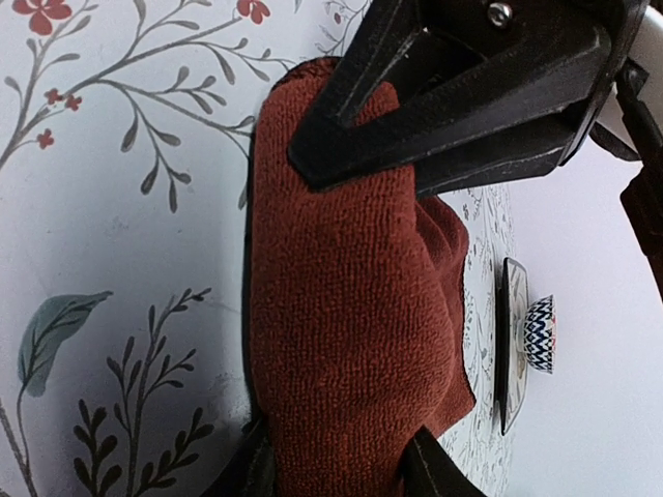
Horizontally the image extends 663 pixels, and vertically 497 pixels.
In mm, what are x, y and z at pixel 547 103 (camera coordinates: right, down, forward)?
(52, -35, 70)

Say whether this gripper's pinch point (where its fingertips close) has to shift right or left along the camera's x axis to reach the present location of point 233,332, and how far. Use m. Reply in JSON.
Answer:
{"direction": "left", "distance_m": 0.029}

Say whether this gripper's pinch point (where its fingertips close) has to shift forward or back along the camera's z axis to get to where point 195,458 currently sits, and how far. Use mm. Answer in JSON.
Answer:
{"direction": "back", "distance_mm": 17}

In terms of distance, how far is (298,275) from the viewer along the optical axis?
8.7 cm

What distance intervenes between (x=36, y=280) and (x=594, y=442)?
713mm

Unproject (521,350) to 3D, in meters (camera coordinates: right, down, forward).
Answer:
(0.284, 0.157, 0.464)

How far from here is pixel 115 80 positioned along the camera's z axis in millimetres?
69

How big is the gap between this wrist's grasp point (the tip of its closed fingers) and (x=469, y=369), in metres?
0.221

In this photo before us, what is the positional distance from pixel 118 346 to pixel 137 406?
15mm

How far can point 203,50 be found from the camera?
3.58 inches

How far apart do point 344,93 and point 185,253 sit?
58mm

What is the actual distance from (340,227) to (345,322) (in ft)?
0.076

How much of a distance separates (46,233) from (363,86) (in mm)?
84

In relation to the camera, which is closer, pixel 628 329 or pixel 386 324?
pixel 386 324

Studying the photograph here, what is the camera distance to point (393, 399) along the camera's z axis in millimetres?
79

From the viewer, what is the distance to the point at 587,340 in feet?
1.520

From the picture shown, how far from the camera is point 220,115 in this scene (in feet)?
0.314

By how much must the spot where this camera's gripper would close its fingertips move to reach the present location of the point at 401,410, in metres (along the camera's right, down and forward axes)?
(0.015, -0.012, -0.015)

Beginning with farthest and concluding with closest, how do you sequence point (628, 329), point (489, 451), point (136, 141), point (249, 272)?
point (628, 329) > point (489, 451) > point (249, 272) > point (136, 141)

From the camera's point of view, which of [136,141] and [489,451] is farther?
[489,451]

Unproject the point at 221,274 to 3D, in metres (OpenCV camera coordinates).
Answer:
(-0.030, 0.008, 0.092)

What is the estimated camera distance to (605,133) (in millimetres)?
145

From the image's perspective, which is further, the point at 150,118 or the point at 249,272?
the point at 249,272

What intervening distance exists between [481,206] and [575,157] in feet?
1.019

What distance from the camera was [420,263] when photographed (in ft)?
0.287

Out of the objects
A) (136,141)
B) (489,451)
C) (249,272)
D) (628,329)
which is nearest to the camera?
(136,141)

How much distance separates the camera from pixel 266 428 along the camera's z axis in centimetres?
8.2
